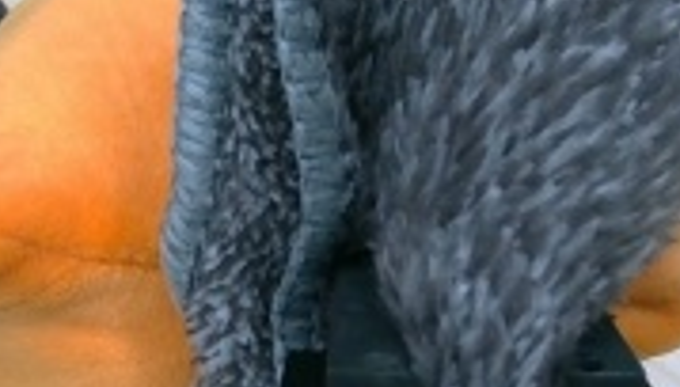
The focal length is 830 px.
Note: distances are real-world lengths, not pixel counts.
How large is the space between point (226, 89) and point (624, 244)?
46 mm

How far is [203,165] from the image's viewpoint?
9.6cm

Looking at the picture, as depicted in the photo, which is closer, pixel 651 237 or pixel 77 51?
pixel 651 237

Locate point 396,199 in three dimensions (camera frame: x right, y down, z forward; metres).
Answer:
(0.006, 0.001, 0.085)

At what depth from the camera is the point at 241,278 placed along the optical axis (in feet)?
0.327

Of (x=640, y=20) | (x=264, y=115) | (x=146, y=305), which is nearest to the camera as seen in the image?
(x=640, y=20)

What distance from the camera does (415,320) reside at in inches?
3.18

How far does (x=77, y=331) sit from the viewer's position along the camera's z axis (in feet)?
0.423

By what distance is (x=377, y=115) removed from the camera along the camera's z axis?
8.8 cm

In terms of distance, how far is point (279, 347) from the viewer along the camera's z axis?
0.329 feet

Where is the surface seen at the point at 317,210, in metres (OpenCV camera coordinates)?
(-0.002, 0.002, 0.093)

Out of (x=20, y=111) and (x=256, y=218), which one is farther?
(x=20, y=111)

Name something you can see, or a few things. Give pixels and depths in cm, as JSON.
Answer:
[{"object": "grey fuzzy cloth", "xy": [526, 66], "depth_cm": 7.7}]

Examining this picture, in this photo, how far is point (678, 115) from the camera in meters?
0.075

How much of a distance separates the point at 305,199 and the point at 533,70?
3.0 centimetres

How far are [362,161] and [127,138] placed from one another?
0.055 meters

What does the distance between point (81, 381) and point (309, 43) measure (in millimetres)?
65

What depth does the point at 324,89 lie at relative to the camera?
0.088 metres
